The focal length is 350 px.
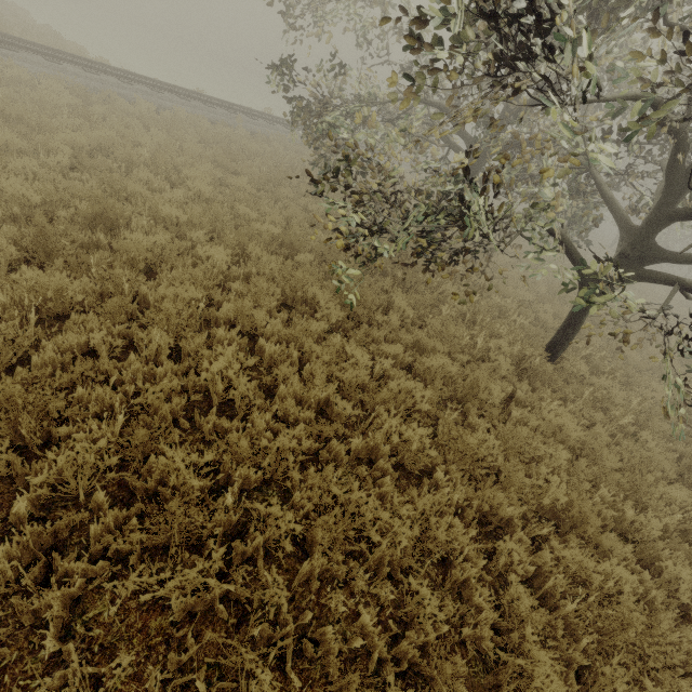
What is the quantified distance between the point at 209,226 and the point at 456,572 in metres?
7.73

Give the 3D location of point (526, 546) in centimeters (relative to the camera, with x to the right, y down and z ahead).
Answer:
(203, 227, 391)

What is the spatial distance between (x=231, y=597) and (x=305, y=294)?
4.93m

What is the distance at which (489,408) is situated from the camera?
21.2 feet

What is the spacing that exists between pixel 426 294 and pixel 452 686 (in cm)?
655

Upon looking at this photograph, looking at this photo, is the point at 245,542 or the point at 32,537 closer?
the point at 32,537

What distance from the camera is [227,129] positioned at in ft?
48.7

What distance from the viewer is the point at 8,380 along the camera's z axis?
2.93 metres

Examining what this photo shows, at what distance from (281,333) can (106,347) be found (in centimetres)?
234

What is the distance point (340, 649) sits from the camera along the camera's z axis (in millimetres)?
2920

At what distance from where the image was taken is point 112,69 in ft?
51.3

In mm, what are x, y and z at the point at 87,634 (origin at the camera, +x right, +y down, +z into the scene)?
(-1873, 2084, 2502)

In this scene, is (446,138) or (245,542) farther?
(446,138)

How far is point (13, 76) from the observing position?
10750mm

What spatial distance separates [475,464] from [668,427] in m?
5.88

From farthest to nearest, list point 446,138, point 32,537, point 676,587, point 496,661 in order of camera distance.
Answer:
point 446,138, point 676,587, point 496,661, point 32,537

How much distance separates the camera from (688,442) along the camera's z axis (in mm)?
7812

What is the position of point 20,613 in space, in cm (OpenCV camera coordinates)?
(-232, 191, 247)

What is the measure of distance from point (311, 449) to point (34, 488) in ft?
8.47

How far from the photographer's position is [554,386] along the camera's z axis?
23.2 ft

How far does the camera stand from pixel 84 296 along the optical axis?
4539 millimetres

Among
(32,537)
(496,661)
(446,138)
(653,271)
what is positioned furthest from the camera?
(446,138)
